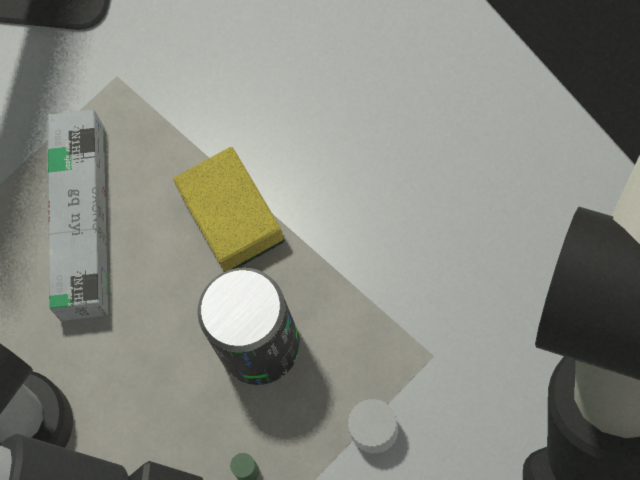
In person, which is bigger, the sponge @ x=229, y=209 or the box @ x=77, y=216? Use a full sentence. Comparing the sponge @ x=229, y=209 and the box @ x=77, y=216, the one that measures more along its longest axis is the box.
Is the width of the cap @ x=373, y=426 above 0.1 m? no
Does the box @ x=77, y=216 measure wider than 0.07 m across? no
